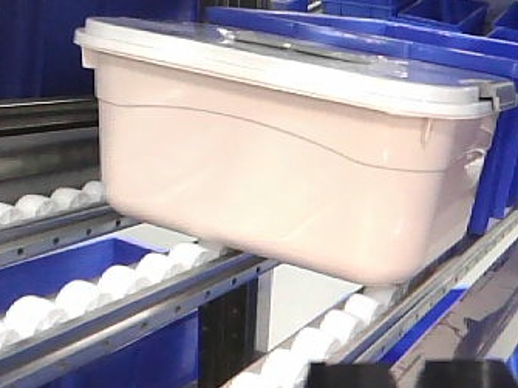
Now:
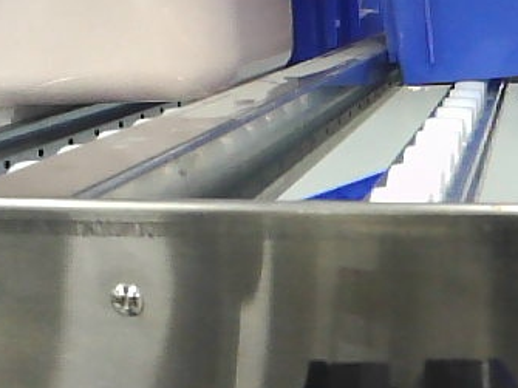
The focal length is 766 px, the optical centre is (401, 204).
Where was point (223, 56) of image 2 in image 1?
[413, 261]
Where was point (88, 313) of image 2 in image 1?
out of view
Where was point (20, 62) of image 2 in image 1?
[242, 219]
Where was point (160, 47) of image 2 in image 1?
[362, 243]
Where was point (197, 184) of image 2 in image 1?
out of view
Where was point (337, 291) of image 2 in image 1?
out of view
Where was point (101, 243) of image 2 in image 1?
out of view
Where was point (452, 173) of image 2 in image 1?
out of view
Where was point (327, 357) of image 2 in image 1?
out of view
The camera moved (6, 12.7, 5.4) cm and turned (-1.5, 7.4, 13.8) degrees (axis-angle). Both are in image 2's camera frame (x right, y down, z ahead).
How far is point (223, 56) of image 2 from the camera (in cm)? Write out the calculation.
Same point in image 1: (413, 261)
Lens distortion: small
With the camera's turn undone = (413, 261) rotated by (1.5, -7.4, -13.8) degrees = (326, 249)
Disparity in y = 249 - 56 = 193 px
Pixels from centre = 249 - 204 = 45 px
Depth = (focal length · move down - pixels from centre · move ahead) / disparity = (766 · 12.7 - 45 · 5.4) / 193 = (9728.2 - 243) / 193 = 9485.2 / 193 = 49.1 cm
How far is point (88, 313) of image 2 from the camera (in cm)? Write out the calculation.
Same point in image 1: out of view, so can't triangulate
Depth ≈ 19.5 cm
